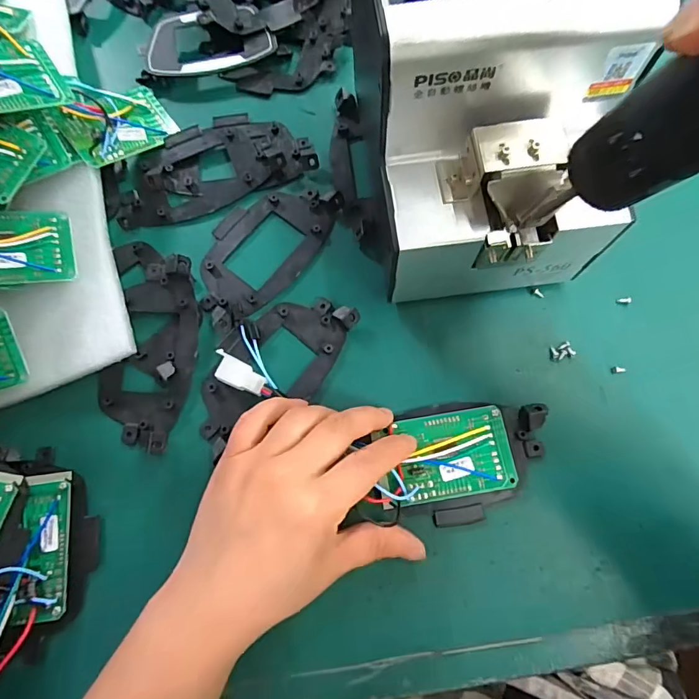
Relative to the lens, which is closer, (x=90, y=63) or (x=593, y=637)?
(x=593, y=637)

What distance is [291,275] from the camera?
0.31m

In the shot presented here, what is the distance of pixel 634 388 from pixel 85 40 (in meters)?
0.51

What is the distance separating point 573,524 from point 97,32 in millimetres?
531

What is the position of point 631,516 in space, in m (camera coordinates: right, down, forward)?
(0.167, 0.100, 0.266)

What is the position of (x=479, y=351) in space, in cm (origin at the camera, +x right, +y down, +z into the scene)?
(8.6, 0.1, 29.4)

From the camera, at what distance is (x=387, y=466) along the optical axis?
0.25 metres

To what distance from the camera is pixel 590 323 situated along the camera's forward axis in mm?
297

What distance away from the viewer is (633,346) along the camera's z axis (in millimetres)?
292

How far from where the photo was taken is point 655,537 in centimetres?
26.3

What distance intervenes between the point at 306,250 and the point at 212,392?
118 mm

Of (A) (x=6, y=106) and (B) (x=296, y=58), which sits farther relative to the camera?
(B) (x=296, y=58)

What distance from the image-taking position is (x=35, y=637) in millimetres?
251

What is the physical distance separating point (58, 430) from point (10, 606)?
0.326 feet

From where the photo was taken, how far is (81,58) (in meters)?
0.38

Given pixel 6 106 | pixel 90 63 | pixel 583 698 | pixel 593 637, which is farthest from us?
pixel 90 63

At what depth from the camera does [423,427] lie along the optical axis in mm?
277

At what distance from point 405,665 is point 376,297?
21.9 centimetres

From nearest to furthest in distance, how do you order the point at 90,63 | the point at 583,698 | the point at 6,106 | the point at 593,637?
1. the point at 593,637
2. the point at 6,106
3. the point at 583,698
4. the point at 90,63

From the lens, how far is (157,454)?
281 millimetres

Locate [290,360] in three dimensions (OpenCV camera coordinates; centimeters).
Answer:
(-3.9, 0.7, 29.5)

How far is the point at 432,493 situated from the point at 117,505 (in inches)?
7.57

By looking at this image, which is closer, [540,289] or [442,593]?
[442,593]
